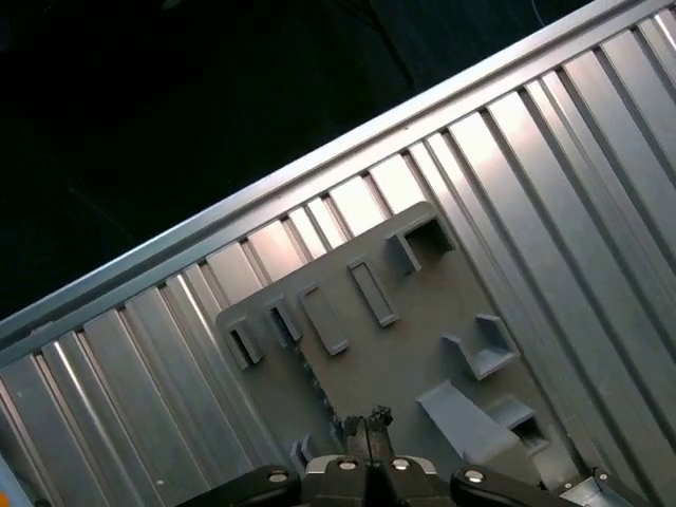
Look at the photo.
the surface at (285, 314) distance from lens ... 32.7 centimeters
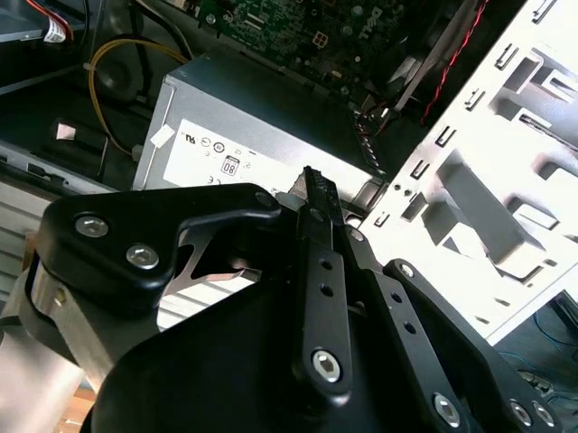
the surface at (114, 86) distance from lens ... 34.0 centimeters
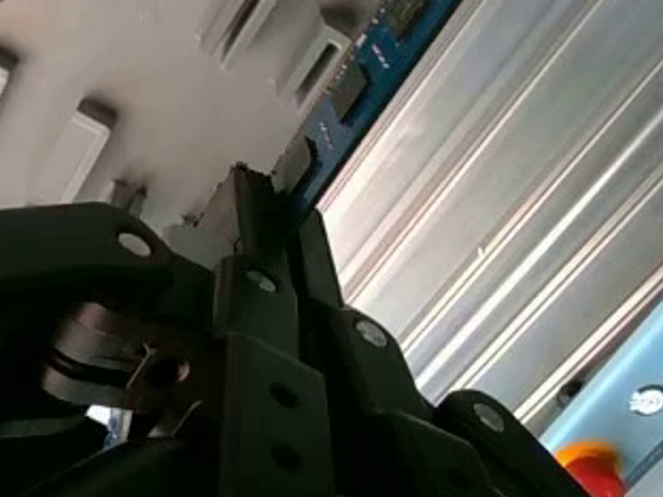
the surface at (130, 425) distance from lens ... 11.0 centimeters
